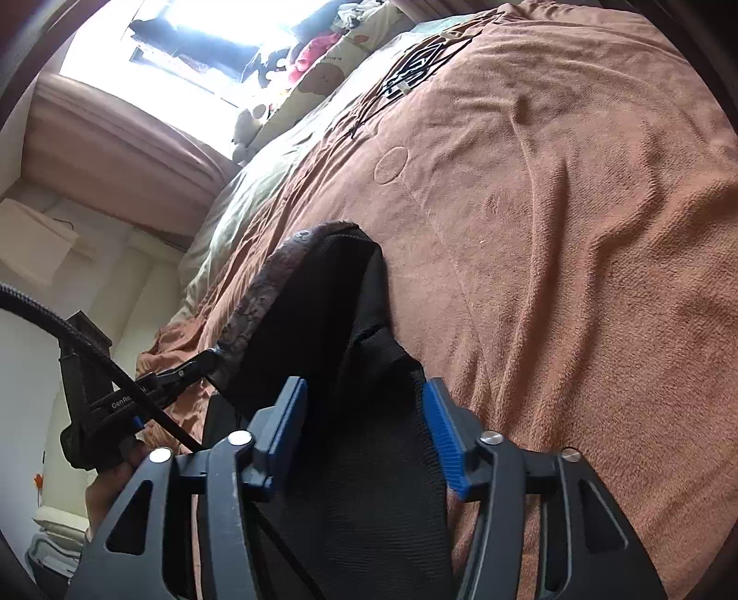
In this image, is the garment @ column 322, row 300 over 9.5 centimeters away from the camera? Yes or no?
yes
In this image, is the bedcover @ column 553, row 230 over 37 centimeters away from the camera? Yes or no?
no
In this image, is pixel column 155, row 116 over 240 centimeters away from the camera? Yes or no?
no
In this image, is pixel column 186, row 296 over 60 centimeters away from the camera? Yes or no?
yes
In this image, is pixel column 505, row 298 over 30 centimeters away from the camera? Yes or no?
no
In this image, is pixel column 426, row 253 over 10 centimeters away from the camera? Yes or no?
yes
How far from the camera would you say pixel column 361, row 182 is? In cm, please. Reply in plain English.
35.6 centimeters or so.
